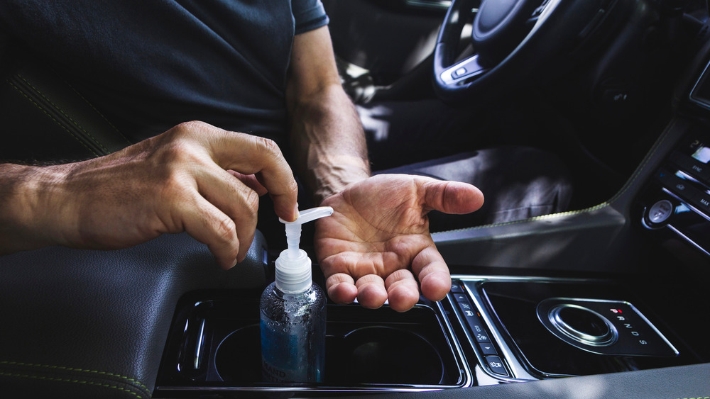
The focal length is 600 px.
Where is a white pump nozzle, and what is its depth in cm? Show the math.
Pixel: (296, 256)
Edges: (286, 292), (309, 209)
Size in pixels = √((309 - 286)² + (292 - 209)²) = 86 px
True size ≈ 5.9 cm
Depth = focal length × true size / size in pixels = 600 × 5.9 / 86 = 41.2 cm
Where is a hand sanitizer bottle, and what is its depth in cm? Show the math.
Pixel: (294, 314)
Edges: (290, 380), (301, 212)
Size in pixels = √((301 - 290)² + (380 - 212)²) = 168 px
True size ≈ 12.1 cm
Depth = focal length × true size / size in pixels = 600 × 12.1 / 168 = 43.2 cm
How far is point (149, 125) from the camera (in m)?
0.61
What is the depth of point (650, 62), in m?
0.62
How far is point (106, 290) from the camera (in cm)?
41.7
